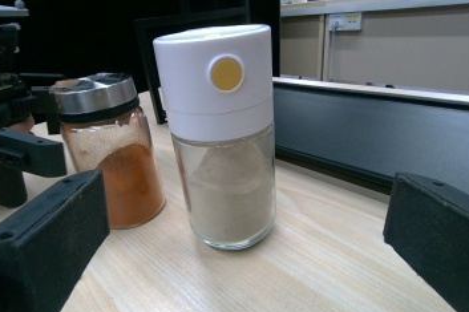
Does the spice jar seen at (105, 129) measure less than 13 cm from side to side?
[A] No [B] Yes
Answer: B
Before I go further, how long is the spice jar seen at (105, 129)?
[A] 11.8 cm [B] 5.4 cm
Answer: A
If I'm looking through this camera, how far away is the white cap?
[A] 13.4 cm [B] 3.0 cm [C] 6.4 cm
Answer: A
